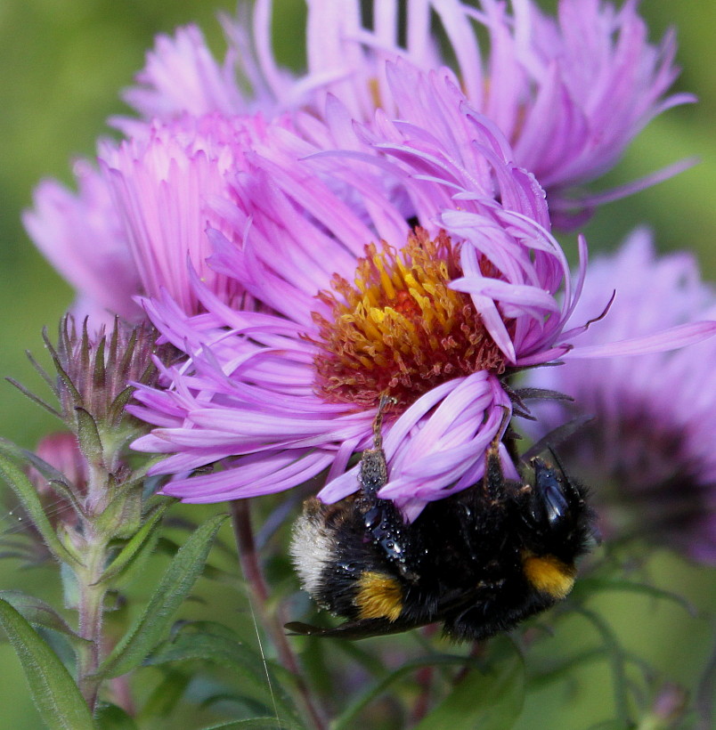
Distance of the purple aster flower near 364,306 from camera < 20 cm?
yes
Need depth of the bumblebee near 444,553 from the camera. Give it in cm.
Depth: 8.7 cm.
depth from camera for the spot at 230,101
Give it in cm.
Depth: 11.2 cm.
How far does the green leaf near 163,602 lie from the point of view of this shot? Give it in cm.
The green leaf near 163,602 sits about 8.0 cm away.
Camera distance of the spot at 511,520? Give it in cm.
About 8.7 cm.
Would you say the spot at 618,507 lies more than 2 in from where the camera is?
yes
